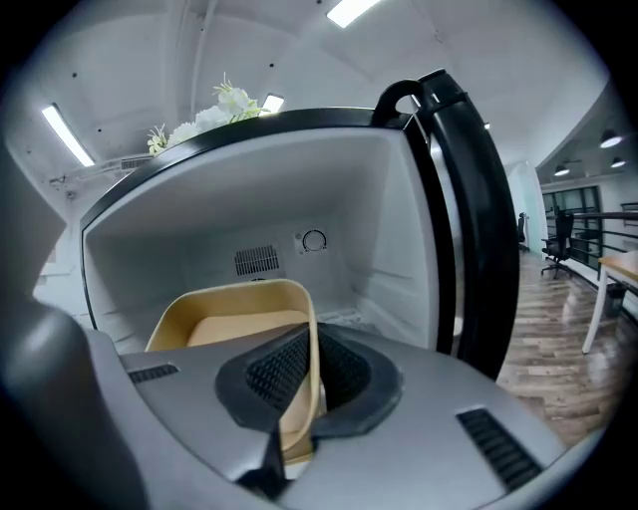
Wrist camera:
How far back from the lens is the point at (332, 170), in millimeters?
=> 117 mm.
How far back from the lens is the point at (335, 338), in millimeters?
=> 85 mm.
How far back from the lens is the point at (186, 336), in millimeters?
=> 128 mm.
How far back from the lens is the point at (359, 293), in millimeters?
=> 232 mm.
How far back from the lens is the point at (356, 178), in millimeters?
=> 130 mm.
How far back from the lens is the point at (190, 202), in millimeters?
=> 112 mm.
